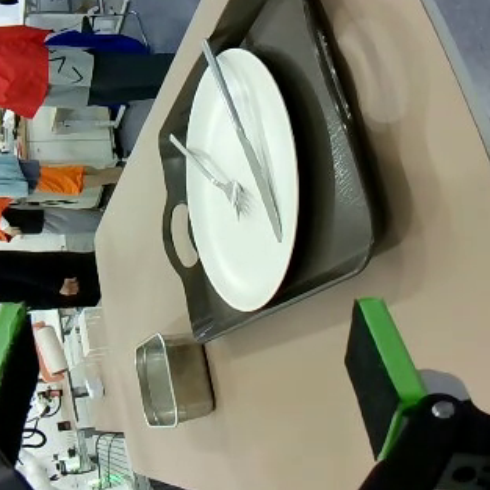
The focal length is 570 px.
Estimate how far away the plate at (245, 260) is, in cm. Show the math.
Real size ≈ 25.2 cm
Edges: (242, 50), (242, 310)
Size in the image = 310 − 50 = 260 px
Distance = focal length × real size ÷ size in the image = 570 × 25.2 ÷ 260 = 55.2 cm
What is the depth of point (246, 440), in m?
0.603
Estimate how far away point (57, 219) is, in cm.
487.5
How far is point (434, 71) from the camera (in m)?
0.331
